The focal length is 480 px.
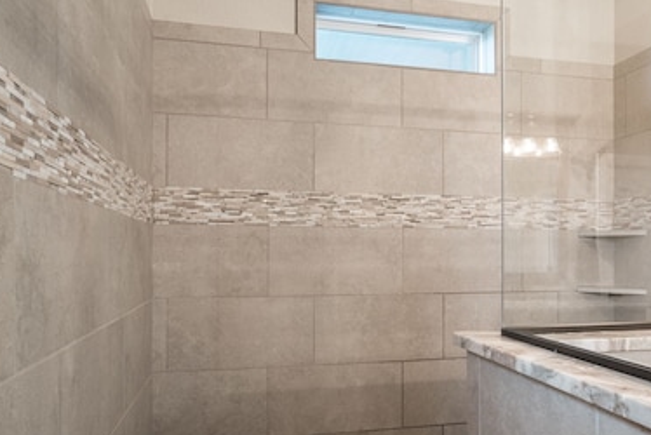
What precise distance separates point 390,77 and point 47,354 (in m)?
1.60

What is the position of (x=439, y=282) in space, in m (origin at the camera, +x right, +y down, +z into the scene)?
(0.49, 0.28, 1.97)

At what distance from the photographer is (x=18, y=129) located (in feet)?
2.49

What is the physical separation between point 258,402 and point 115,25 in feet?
4.44

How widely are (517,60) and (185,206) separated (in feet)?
4.74

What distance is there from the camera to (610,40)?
6.21ft

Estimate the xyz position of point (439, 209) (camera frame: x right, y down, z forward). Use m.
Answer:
(0.49, -0.03, 1.99)

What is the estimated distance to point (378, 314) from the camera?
192 cm

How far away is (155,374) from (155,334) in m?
0.15

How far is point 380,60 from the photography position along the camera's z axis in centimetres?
206

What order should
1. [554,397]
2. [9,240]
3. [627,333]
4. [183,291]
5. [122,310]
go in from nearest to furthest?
[9,240] < [554,397] < [627,333] < [122,310] < [183,291]

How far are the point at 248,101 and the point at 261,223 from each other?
48 cm

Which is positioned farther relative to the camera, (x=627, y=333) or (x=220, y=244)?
(x=220, y=244)

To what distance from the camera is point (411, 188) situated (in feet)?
6.51

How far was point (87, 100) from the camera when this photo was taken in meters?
1.10

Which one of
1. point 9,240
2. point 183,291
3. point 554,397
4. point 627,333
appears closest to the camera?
point 9,240

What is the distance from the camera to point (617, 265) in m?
1.71

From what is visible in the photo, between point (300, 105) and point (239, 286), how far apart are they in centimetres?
75

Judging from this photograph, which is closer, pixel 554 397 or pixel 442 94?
pixel 554 397

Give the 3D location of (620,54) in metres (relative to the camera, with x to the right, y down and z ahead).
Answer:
(1.20, -0.65, 1.88)

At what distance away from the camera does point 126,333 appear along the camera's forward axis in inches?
55.1

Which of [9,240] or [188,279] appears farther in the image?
[188,279]

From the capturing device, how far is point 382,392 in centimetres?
189
